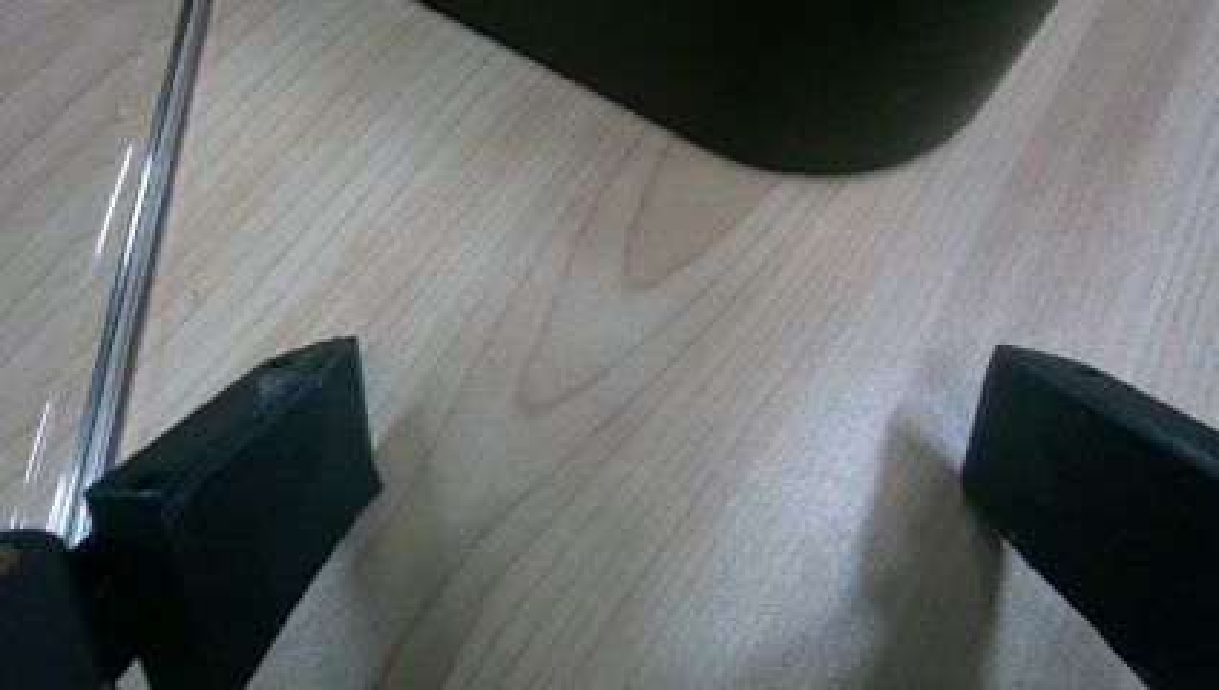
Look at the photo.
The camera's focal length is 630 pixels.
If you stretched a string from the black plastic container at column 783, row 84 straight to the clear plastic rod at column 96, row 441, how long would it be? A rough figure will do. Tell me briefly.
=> Best guess: 124 millimetres.
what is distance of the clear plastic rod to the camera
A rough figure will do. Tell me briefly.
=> Depth: 97 millimetres.
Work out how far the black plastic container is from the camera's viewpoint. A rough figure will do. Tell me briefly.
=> Close to 103 millimetres.
